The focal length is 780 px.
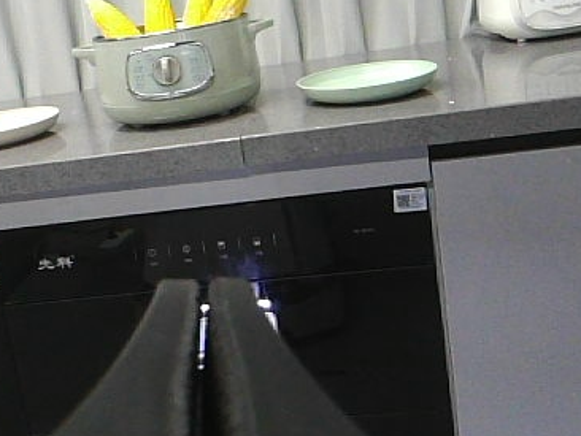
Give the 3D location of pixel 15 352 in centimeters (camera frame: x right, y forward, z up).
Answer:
(-38.9, 111.2, -19.2)

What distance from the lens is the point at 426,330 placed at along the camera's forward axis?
108.7 centimetres

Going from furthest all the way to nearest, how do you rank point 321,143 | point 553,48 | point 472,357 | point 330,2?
point 330,2, point 553,48, point 472,357, point 321,143

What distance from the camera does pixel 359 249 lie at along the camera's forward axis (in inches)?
41.41

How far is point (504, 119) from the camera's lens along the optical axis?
97.7 cm

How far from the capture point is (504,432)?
113.0 centimetres

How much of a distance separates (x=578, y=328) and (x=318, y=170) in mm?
387

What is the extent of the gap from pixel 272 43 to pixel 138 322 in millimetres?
721

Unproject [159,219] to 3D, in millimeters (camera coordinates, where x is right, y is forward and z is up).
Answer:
(-173, 1043, -3)

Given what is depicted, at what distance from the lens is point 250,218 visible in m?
1.040

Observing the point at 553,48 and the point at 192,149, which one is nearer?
the point at 192,149

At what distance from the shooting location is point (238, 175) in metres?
1.013

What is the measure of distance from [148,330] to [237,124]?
98.5 centimetres

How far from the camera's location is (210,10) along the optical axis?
1154 millimetres

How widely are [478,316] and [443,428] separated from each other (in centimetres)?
17.1

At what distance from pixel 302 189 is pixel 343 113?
11.7 centimetres

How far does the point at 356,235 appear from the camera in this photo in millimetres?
1045

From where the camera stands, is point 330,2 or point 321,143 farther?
point 330,2

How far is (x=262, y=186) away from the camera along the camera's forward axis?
102.3 cm

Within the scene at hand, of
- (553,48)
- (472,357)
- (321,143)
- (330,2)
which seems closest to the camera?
(321,143)

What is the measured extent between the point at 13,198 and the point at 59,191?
6.8cm

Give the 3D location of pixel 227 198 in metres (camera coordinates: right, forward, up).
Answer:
(-0.081, 1.030, 0.024)

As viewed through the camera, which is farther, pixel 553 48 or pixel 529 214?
pixel 553 48
